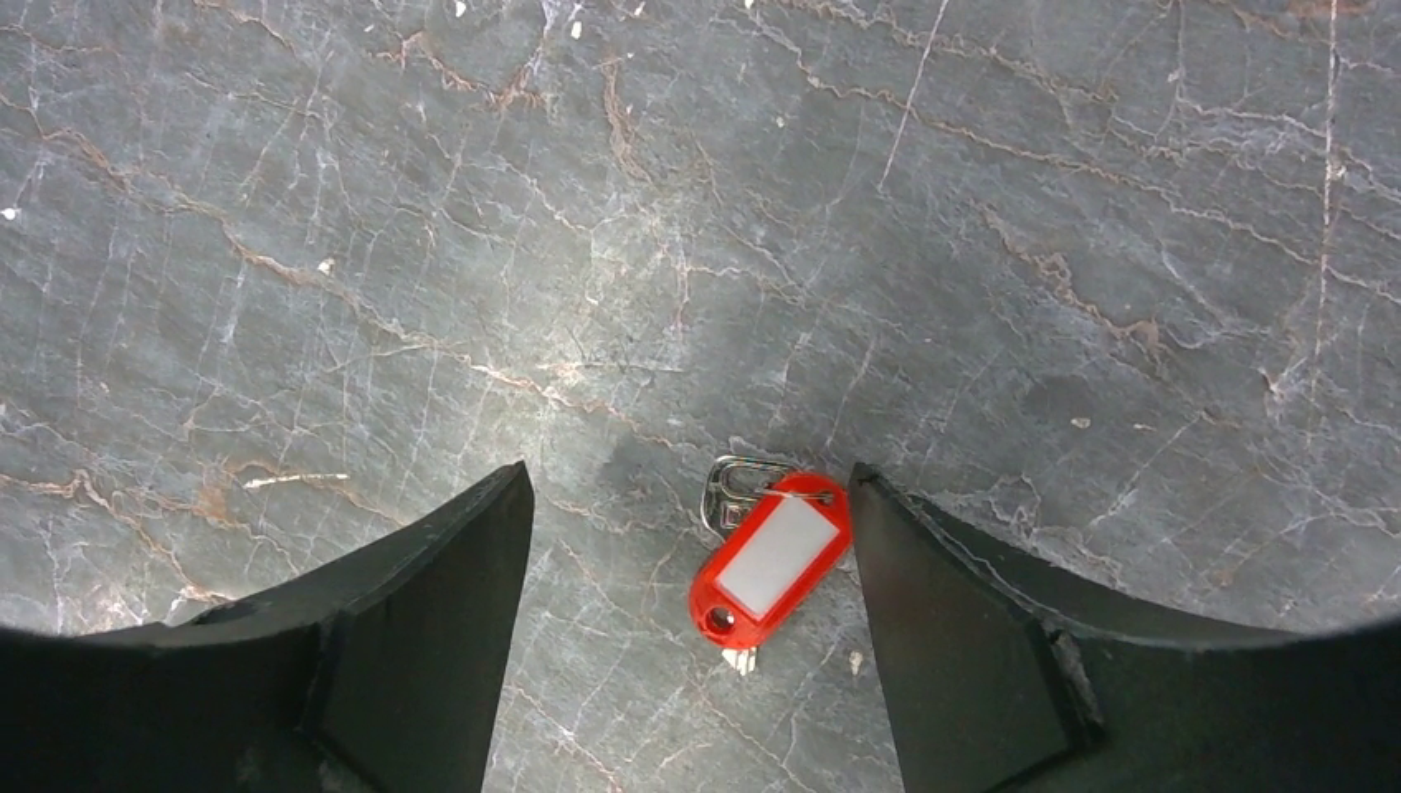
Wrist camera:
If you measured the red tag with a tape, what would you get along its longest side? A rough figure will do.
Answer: approximately 5 cm
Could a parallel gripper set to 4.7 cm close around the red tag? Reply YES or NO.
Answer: YES
